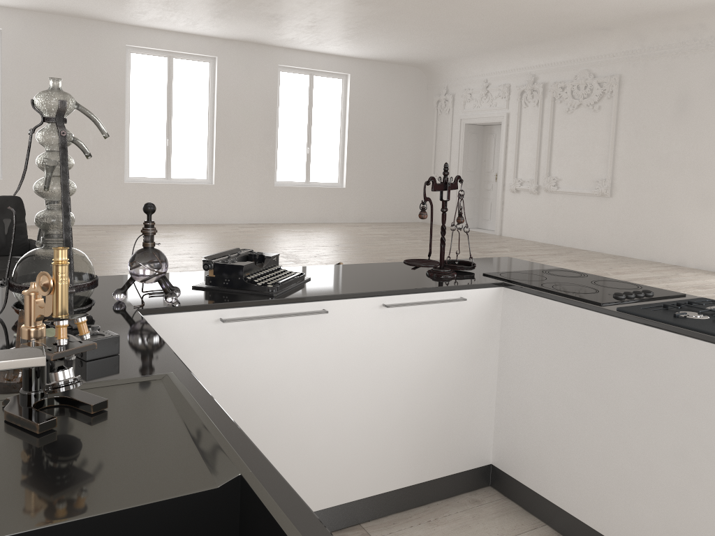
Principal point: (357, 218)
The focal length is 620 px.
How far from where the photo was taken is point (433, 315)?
7.85ft

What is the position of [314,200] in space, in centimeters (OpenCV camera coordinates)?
(-98, -41, 1408)

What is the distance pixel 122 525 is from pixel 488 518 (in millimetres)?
1937

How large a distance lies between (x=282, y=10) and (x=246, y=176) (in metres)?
4.19

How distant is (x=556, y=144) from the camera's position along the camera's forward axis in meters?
11.8

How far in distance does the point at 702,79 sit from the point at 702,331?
29.4ft

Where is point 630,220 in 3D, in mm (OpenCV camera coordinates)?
(4625, 38, 10469)

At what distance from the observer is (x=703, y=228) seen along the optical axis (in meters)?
9.38

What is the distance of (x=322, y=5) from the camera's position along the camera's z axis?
964 centimetres

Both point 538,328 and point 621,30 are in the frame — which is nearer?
point 538,328

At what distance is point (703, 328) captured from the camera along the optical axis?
1.88m

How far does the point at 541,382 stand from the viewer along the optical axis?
238cm

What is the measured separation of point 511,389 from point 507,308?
0.33 metres

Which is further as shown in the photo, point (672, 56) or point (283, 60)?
point (283, 60)

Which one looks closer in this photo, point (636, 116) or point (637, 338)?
point (637, 338)

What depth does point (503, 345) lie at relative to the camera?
256cm

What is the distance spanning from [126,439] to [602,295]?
6.10 feet

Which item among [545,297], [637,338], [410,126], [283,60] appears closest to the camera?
[637,338]

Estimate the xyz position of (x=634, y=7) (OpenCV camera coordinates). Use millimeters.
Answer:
(4025, -3074, 8974)

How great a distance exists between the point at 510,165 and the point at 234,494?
41.3ft

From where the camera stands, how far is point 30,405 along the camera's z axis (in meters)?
1.06

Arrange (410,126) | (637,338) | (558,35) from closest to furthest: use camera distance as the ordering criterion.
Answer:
1. (637,338)
2. (558,35)
3. (410,126)

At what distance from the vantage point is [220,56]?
12.7 metres
